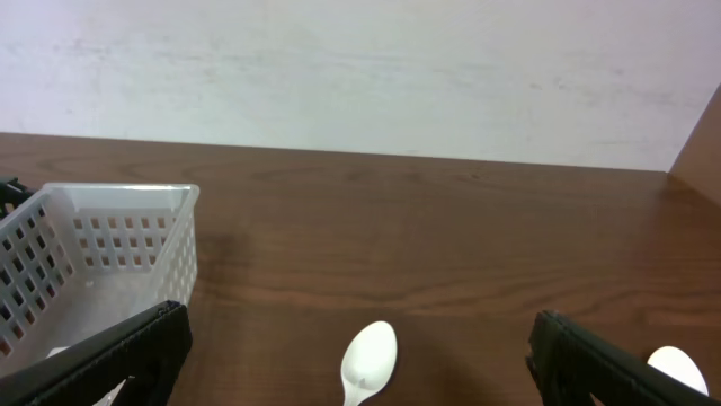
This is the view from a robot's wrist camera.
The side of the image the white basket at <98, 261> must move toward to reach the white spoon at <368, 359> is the right.
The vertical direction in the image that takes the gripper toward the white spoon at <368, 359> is down.
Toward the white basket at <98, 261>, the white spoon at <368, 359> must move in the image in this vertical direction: up.
